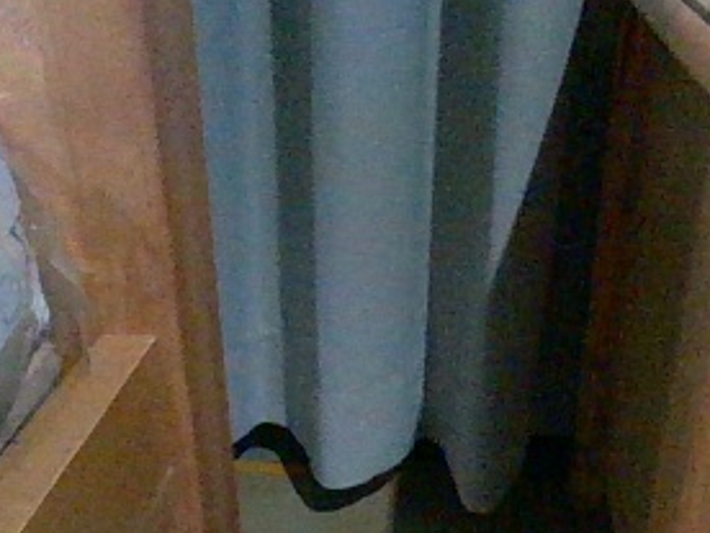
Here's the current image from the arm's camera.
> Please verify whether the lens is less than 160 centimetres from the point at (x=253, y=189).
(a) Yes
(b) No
a
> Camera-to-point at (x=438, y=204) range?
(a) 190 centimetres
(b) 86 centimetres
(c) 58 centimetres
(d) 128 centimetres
b
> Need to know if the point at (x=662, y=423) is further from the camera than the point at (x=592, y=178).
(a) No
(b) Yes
a
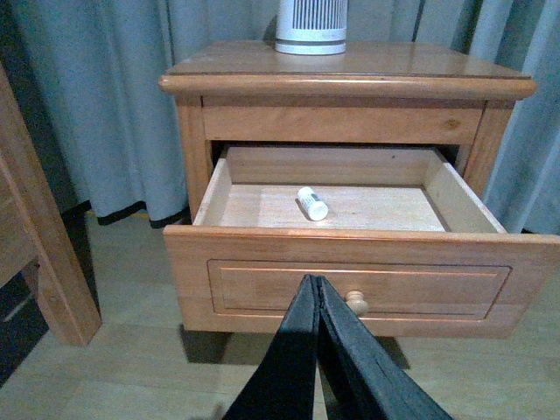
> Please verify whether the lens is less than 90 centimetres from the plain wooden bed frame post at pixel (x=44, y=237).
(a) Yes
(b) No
a
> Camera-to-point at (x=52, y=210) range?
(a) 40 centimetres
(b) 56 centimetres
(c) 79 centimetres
b
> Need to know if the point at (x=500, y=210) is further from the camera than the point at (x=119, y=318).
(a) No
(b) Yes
b
